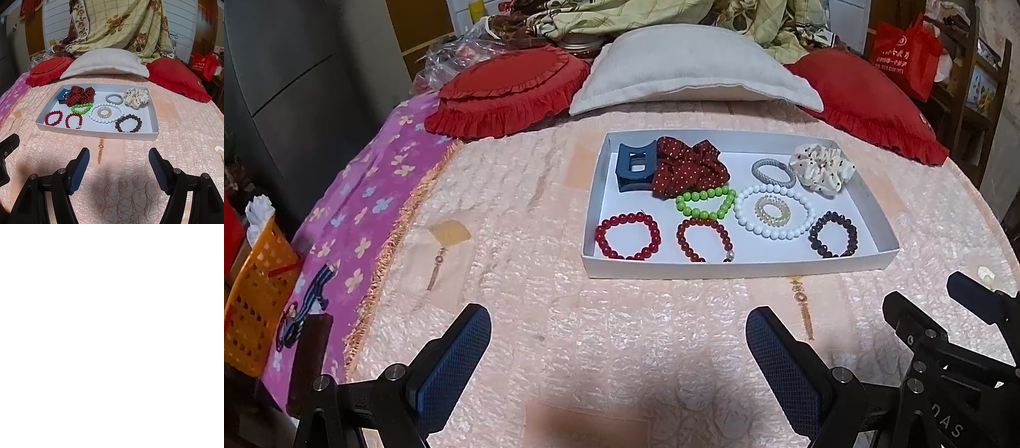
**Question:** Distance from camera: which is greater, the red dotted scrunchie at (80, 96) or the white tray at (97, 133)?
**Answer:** The red dotted scrunchie

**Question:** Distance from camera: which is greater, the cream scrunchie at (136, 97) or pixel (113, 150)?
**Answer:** The cream scrunchie at (136, 97)

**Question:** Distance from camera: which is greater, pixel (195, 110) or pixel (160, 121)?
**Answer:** Pixel (195, 110)

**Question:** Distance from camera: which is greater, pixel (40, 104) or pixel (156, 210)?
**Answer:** Pixel (40, 104)

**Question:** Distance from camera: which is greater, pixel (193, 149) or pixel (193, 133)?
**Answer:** Pixel (193, 133)

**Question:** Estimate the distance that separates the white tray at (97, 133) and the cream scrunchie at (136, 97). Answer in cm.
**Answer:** 16.2cm

